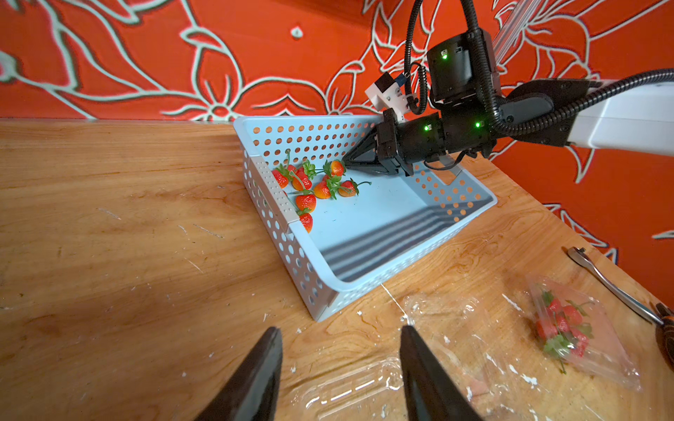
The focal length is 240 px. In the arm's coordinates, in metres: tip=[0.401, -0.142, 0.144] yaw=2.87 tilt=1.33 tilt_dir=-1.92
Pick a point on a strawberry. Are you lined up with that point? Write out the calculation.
Strawberry: at (349, 187)
Spot straight below the gripper: (290, 406)
Error right in the image ~ 0.048 m
Error up in the image ~ 0.243 m
Image right, in the arm's axes = (cos(yaw), sin(yaw)) = (cos(2.87), sin(2.87)) = (-0.963, 0.268)
Image up, in the arm's axes = (-sin(yaw), cos(yaw)) = (-0.268, -0.963)
Move = error right * image right + error up * image up = 0.048 * (-0.963, 0.268) + 0.243 * (-0.268, -0.963) = (-0.111, -0.221) m
Goal = tip + move = (0.401, -0.142) + (-0.111, -0.221) = (0.290, -0.363) m
Length of the move = sqrt((-0.111)**2 + (-0.221)**2) = 0.247 m
Lined up (within 0.02 m)? 0.247 >= 0.02, so no
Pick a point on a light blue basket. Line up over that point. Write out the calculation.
Light blue basket: at (377, 230)
Spot straight below the gripper: (290, 406)
Error right in the image ~ 0.092 m
Error up in the image ~ 0.185 m
Image right, in the arm's axes = (cos(yaw), sin(yaw)) = (cos(2.87), sin(2.87)) = (-0.963, 0.268)
Image up, in the arm's axes = (-sin(yaw), cos(yaw)) = (-0.268, -0.963)
Move = error right * image right + error up * image up = 0.092 * (-0.963, 0.268) + 0.185 * (-0.268, -0.963) = (-0.138, -0.153) m
Goal = tip + move = (0.401, -0.142) + (-0.138, -0.153) = (0.263, -0.295) m
Length of the move = sqrt((-0.138)**2 + (-0.153)**2) = 0.206 m
Already lined up (within 0.02 m)? 0.206 >= 0.02, so no
